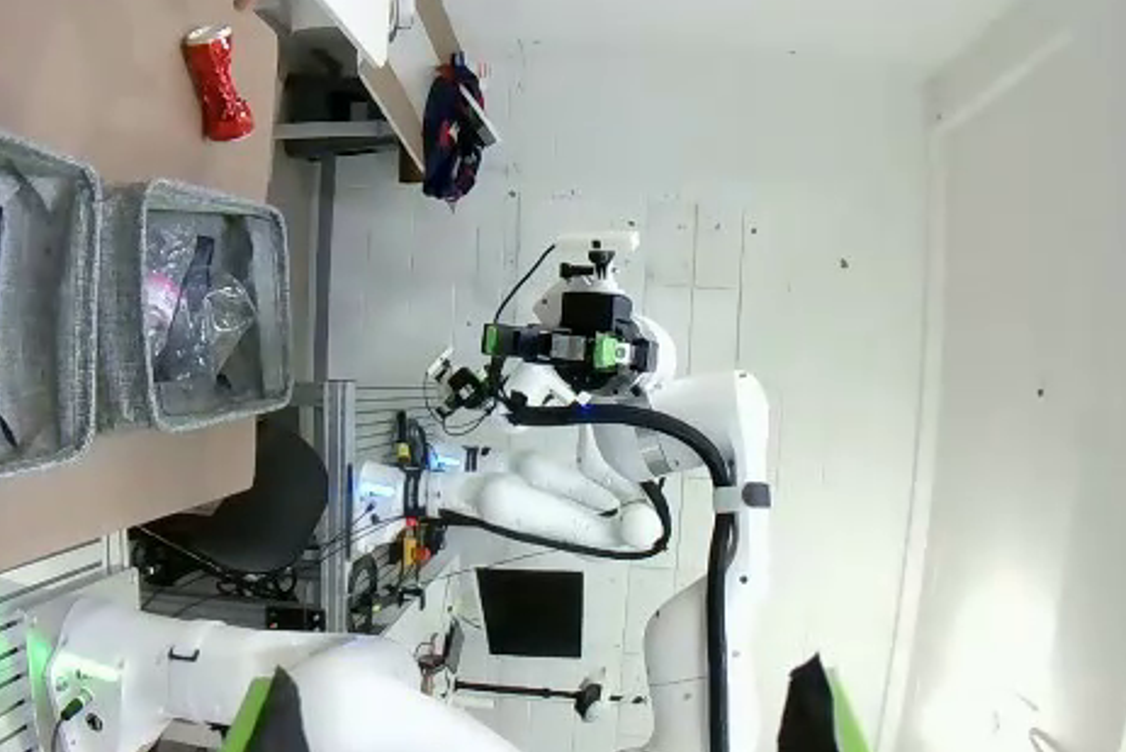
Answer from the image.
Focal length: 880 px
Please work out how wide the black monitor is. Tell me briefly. 34.6 centimeters wide.
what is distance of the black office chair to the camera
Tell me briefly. 163.4 centimeters or so.
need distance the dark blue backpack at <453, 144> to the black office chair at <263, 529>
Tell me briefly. 160.3 centimeters
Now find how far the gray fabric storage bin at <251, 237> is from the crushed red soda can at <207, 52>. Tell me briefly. About 20.9 centimeters, straight-line.
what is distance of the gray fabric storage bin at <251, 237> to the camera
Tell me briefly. The camera is 91.7 centimeters from the gray fabric storage bin at <251, 237>.
